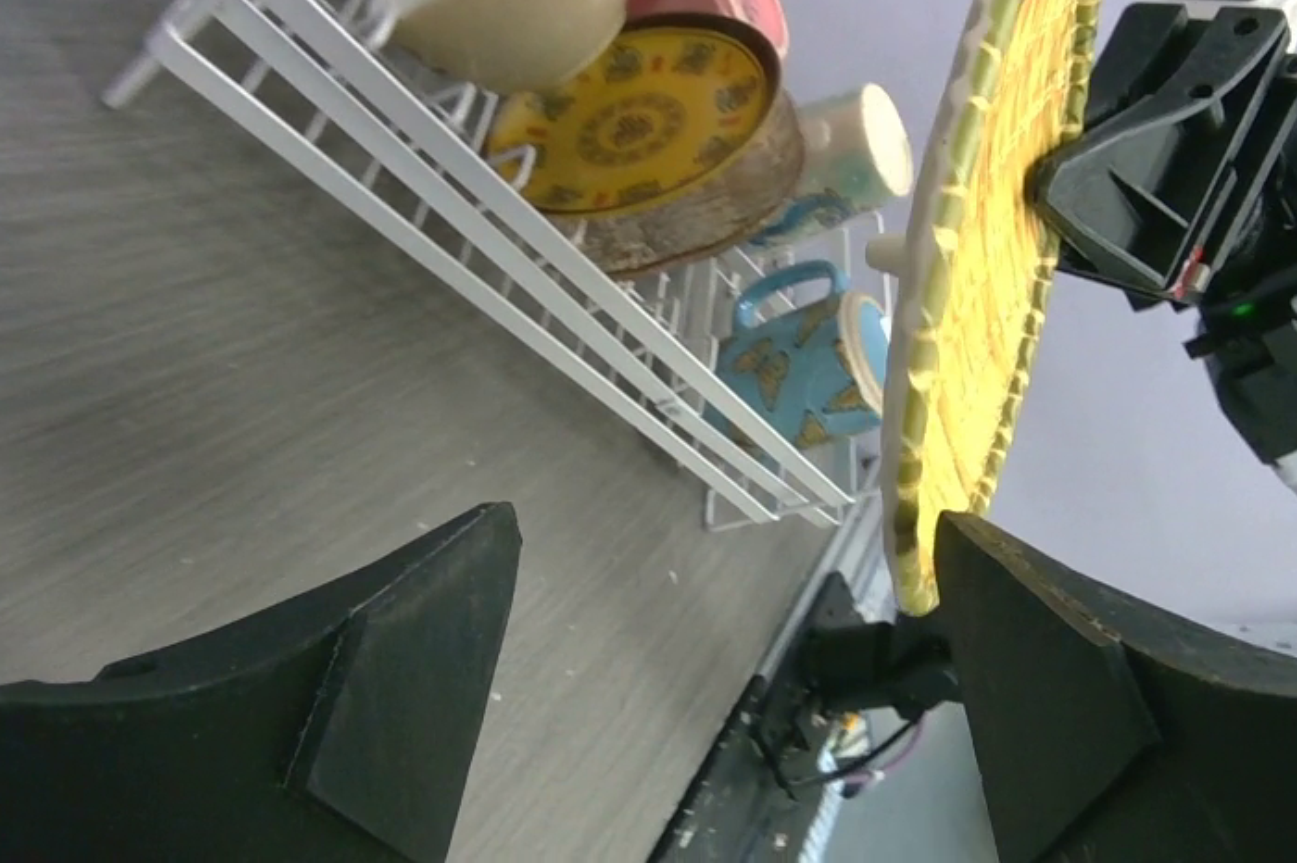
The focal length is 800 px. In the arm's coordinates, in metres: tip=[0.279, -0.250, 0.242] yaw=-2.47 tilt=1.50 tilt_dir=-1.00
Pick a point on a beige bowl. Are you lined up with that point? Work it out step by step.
Beige bowl: pixel (508, 30)
Where the gripper would land if lowered vertically: (156, 701)
Error right in the image ~ -0.019 m (as if seen from straight overhead; perspective puts the point's pixel right of the landing spot)
Error up in the image ~ 0.221 m
Image right, in the arm's axes = (cos(yaw), sin(yaw)) = (cos(-2.47), sin(-2.47)) = (-0.783, -0.622)
Image up, in the arm's axes = (-sin(yaw), cos(yaw)) = (0.622, -0.783)
Move = error right * image right + error up * image up = -0.019 * (-0.783, -0.622) + 0.221 * (0.622, -0.783) = (0.152, -0.161) m
New position = tip + move = (0.279, -0.250) + (0.152, -0.161) = (0.431, -0.411) m
Distance to move = sqrt(0.152**2 + (-0.161)**2) = 0.221 m
Lined up (within 0.02 m)? 0.221 >= 0.02, so no
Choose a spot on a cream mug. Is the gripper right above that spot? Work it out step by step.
Cream mug: pixel (858, 173)
Where the gripper would land if lowered vertically: (156, 701)
Error right in the image ~ 0.207 m
Error up in the image ~ 0.335 m
Image right, in the arm's axes = (cos(yaw), sin(yaw)) = (cos(-2.47), sin(-2.47)) = (-0.783, -0.622)
Image up, in the arm's axes = (-sin(yaw), cos(yaw)) = (0.622, -0.783)
Move = error right * image right + error up * image up = 0.207 * (-0.783, -0.622) + 0.335 * (0.622, -0.783) = (0.046, -0.391) m
New position = tip + move = (0.279, -0.250) + (0.046, -0.391) = (0.325, -0.641) m
Distance to move = sqrt(0.046**2 + (-0.391)**2) = 0.394 m
Lined up (within 0.02 m)? 0.394 >= 0.02, so no
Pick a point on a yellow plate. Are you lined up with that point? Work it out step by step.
Yellow plate: pixel (640, 130)
Where the gripper would land if lowered vertically: (156, 701)
Error right in the image ~ 0.067 m
Error up in the image ~ 0.264 m
Image right, in the arm's axes = (cos(yaw), sin(yaw)) = (cos(-2.47), sin(-2.47)) = (-0.783, -0.622)
Image up, in the arm's axes = (-sin(yaw), cos(yaw)) = (0.622, -0.783)
Move = error right * image right + error up * image up = 0.067 * (-0.783, -0.622) + 0.264 * (0.622, -0.783) = (0.112, -0.248) m
New position = tip + move = (0.279, -0.250) + (0.112, -0.248) = (0.391, -0.498) m
Distance to move = sqrt(0.112**2 + (-0.248)**2) = 0.272 m
Lined up (within 0.02 m)? 0.272 >= 0.02, so no
